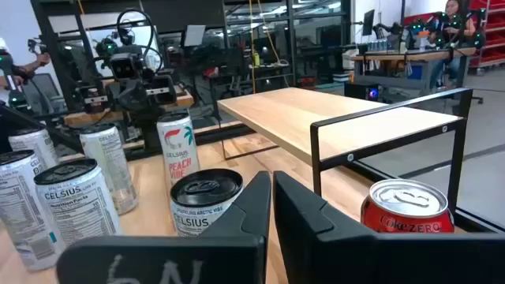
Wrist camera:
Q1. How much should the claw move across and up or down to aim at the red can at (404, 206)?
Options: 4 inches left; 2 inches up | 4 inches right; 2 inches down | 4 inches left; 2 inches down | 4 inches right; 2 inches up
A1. 4 inches right; 2 inches down

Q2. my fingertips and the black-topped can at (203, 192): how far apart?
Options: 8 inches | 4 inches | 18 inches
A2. 4 inches

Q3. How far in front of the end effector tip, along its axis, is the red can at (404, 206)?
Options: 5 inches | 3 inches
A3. 3 inches

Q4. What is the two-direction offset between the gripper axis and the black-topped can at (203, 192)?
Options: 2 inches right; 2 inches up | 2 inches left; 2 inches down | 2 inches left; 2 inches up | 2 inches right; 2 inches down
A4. 2 inches left; 2 inches down

